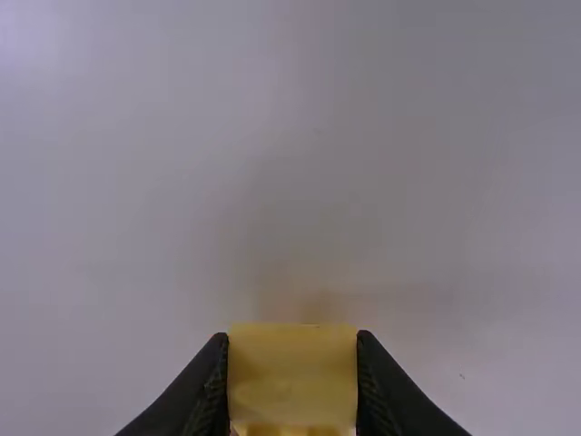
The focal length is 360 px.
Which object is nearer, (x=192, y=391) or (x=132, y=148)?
(x=192, y=391)

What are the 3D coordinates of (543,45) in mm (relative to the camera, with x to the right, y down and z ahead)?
(54, -38, 76)

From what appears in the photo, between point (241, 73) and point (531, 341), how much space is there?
0.373 ft

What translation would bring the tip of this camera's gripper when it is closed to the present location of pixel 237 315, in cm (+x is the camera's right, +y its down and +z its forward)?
(-1.9, -0.4, 2.2)

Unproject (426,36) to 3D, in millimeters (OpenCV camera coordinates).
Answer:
(30, -41, 78)

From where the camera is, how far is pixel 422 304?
0.349 feet

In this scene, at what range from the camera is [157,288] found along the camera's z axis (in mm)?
117

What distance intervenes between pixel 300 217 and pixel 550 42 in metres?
0.07

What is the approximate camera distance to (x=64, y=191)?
0.11 m

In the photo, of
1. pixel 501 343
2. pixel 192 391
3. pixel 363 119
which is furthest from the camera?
pixel 501 343

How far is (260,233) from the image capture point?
0.340 feet

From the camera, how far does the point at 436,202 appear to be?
93 millimetres

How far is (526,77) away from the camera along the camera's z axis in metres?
0.08

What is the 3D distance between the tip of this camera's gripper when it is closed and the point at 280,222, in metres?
0.04

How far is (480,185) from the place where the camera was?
0.09 meters

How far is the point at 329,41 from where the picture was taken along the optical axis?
81mm

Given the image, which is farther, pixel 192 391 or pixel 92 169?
pixel 92 169

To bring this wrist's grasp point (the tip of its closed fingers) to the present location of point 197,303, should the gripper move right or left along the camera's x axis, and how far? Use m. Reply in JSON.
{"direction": "left", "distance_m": 0.032}

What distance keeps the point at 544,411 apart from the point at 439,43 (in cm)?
12.1

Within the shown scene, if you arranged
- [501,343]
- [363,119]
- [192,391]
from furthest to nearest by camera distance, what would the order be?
[501,343], [363,119], [192,391]

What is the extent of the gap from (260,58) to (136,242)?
0.07m

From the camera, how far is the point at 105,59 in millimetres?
89

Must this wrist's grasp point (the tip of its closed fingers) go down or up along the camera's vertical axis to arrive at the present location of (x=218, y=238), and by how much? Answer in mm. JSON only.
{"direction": "up", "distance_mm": 30}

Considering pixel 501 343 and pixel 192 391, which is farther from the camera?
pixel 501 343

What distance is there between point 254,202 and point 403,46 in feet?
0.17

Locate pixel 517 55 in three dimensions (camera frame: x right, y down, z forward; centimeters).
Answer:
(5.0, -3.7, 7.8)
